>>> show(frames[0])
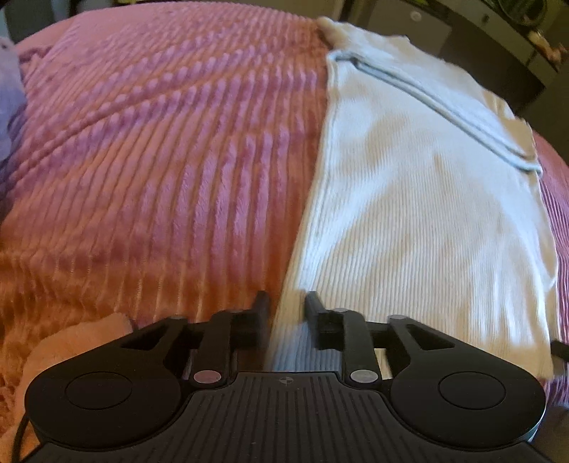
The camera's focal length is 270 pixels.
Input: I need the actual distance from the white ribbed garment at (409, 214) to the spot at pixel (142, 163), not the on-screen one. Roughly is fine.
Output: 22 cm
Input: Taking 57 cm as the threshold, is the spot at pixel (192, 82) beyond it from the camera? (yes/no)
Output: no
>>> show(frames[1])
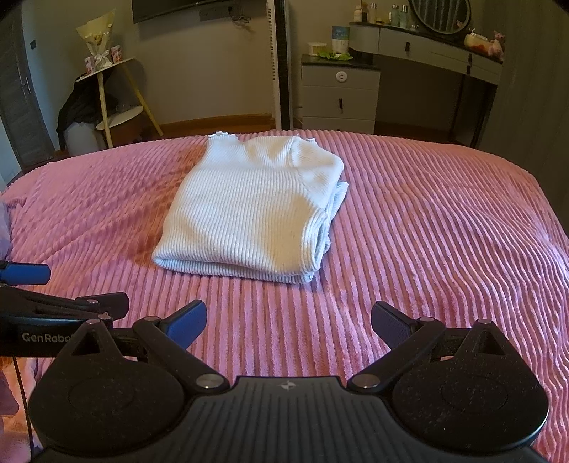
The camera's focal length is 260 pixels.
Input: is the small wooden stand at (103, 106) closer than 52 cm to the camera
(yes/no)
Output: no
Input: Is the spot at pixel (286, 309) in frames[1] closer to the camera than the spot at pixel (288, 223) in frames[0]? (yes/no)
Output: no
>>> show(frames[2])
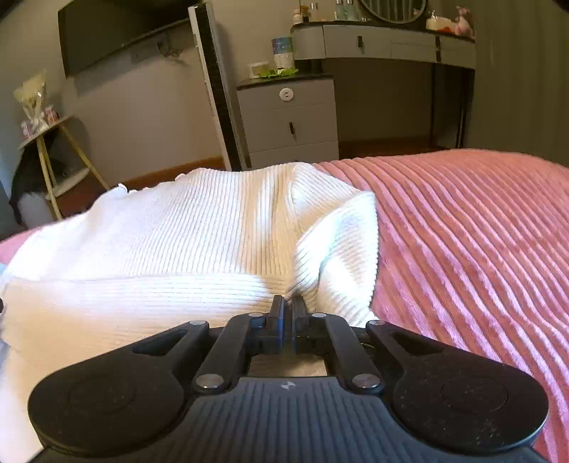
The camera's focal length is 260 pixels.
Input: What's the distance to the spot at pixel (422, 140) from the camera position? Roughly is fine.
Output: 149 cm
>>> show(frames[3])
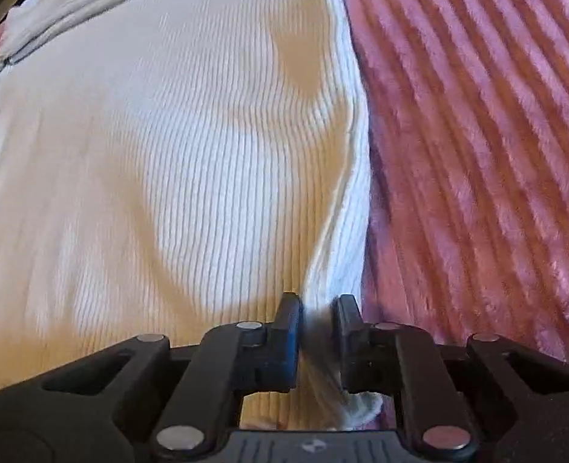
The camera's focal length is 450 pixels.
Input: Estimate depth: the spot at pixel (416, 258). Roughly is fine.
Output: 15 cm
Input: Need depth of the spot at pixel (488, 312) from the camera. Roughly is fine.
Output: 13 cm
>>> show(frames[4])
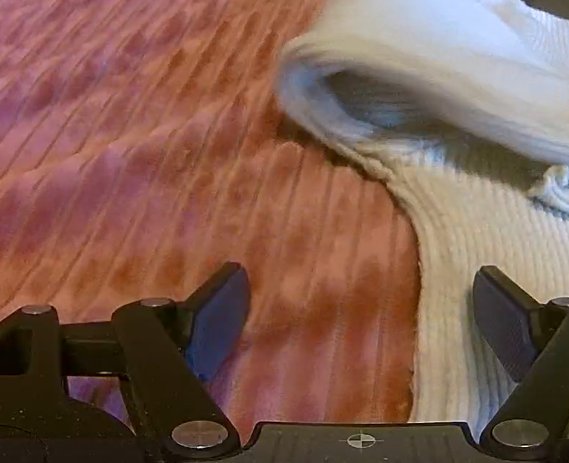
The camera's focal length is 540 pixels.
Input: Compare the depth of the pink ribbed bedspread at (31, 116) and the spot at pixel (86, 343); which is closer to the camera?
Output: the spot at pixel (86, 343)
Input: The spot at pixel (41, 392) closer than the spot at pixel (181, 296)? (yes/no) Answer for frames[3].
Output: yes
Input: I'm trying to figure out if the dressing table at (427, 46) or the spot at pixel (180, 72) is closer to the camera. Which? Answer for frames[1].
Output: the dressing table at (427, 46)
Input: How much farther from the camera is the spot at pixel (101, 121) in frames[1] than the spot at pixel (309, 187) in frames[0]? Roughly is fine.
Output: 123 cm
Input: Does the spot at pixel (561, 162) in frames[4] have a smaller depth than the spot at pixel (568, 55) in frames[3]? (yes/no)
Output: no
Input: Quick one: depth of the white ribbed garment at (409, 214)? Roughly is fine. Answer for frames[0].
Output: 20 cm
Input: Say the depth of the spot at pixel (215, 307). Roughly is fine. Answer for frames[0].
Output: 15 cm
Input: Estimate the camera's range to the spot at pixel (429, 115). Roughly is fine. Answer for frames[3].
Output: 16 cm
